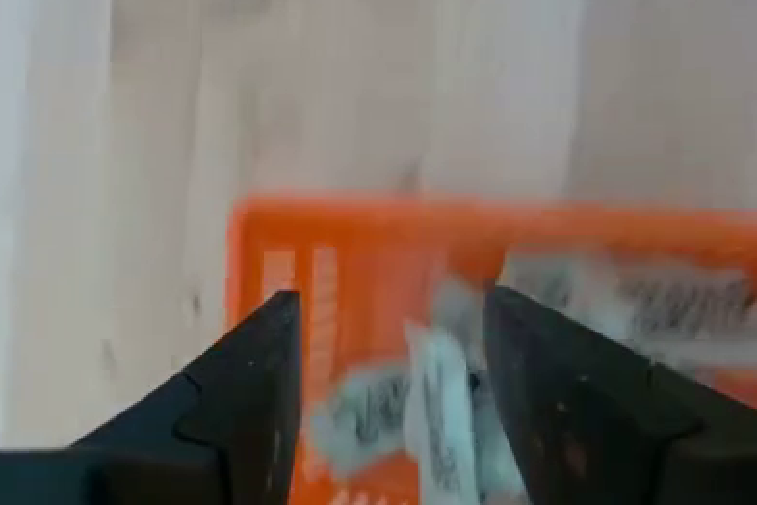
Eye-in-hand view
**Question:** The orange bin located at [361, 253]: nearer than 3 inches to the end effector's fingertips? Format: JSON
**Answer:** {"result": false}

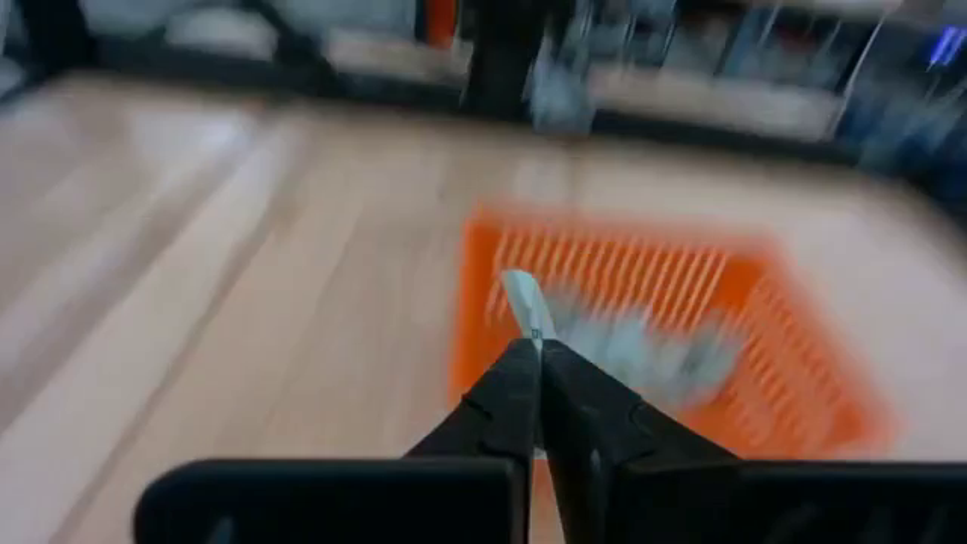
**Question:** The orange bin located at [793, 408]: nearer than 2.6 inches to the end effector's fingertips? Format: JSON
**Answer:** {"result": false}

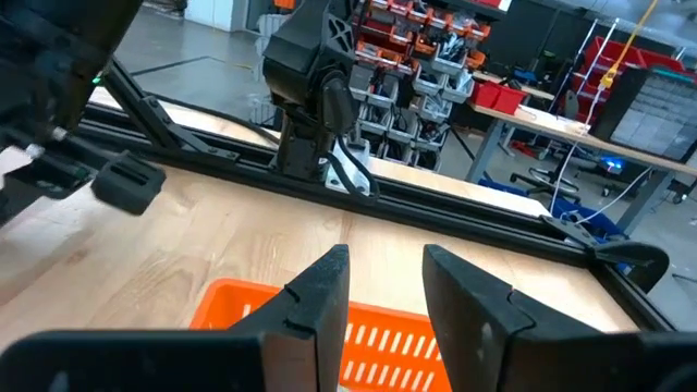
**Question:** The orange bin located at [390, 359]: nearer than 2 inches to the end effector's fingertips? Format: JSON
**Answer:** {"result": false}

